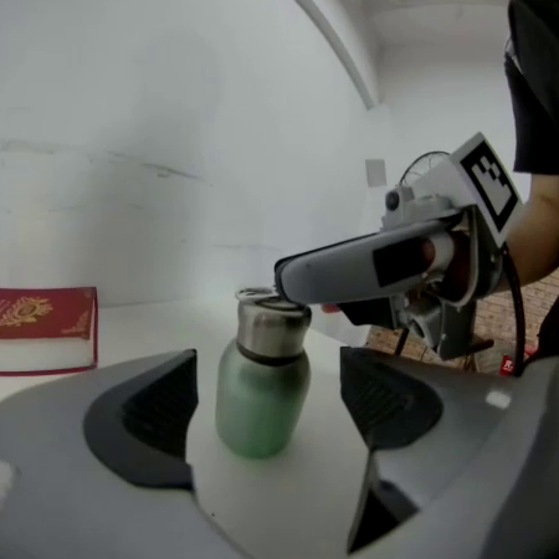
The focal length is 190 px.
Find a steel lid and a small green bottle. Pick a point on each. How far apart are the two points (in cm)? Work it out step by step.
Steel lid: at (271, 326), depth ≈ 10.8 cm
Small green bottle: at (262, 395), depth ≈ 10.5 cm
Gap in the image plane ≈ 4.7 cm
Depth gap = 10.8 - 10.5 = 0.3 cm
Straight-line distance = √(gap in the image plane² + depth gap²) = √(4.7² + 0.3²) = 4.7 cm
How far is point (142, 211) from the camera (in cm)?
32.4
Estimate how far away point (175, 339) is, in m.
0.284
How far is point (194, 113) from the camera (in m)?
0.343
